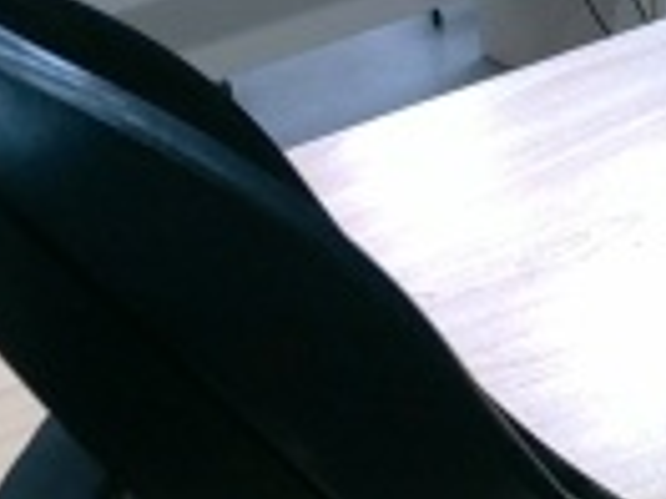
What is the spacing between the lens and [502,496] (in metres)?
0.09

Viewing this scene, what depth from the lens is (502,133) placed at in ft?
1.86

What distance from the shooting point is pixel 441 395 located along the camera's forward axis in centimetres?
8.5

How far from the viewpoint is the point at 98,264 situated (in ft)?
0.25

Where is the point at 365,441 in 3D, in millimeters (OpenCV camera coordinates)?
(3, 15, 85)

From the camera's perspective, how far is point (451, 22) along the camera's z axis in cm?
248.7

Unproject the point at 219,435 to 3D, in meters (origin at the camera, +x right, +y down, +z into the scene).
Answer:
(-0.009, 0.014, 0.082)

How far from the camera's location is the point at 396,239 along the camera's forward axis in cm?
49.5

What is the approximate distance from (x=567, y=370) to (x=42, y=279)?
329 millimetres

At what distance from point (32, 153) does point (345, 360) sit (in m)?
0.03

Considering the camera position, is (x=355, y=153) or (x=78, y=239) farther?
(x=355, y=153)

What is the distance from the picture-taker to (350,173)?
1.847 feet

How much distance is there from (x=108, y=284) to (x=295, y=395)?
0.02 m

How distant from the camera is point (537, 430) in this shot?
14.24 inches

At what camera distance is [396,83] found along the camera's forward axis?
7.443 ft

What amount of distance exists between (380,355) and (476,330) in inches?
13.45

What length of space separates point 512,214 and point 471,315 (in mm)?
80

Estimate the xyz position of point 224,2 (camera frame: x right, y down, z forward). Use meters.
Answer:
(-0.152, -0.339, 1.575)
